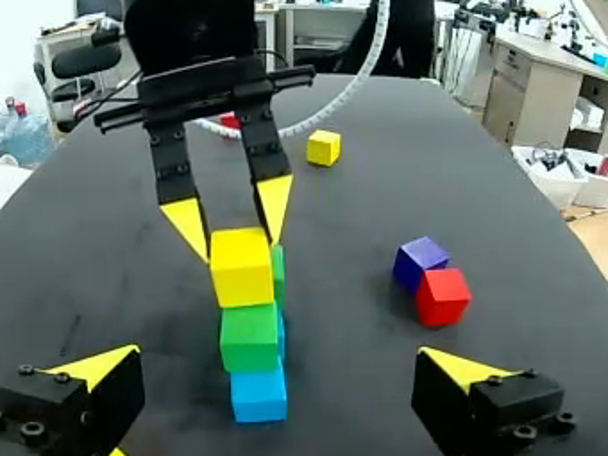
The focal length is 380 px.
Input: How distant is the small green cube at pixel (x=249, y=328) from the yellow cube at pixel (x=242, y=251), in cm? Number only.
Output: 4.1
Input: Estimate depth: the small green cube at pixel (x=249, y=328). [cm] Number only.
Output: 19.0
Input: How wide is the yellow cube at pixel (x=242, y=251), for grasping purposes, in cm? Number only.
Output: 2.9
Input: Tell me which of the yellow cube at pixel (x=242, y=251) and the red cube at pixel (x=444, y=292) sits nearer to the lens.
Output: yellow cube
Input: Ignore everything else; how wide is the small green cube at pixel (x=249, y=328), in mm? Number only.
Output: 29
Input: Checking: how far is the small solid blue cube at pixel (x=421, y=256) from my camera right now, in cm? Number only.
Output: 27.3
